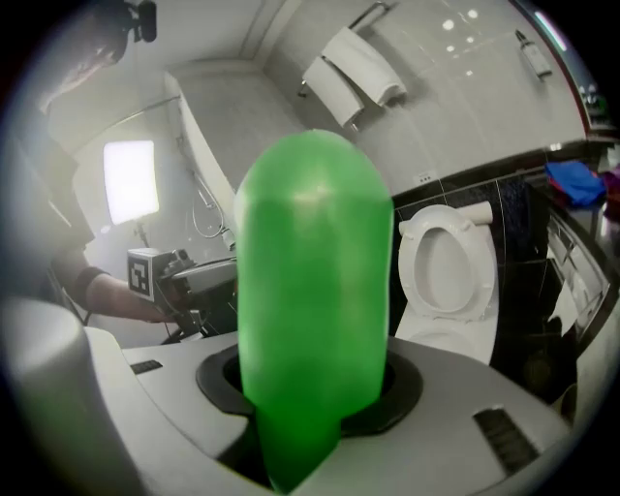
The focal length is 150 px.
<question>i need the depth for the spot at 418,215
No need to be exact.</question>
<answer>17 in, roughly.</answer>
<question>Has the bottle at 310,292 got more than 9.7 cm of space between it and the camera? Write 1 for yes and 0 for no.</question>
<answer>0</answer>
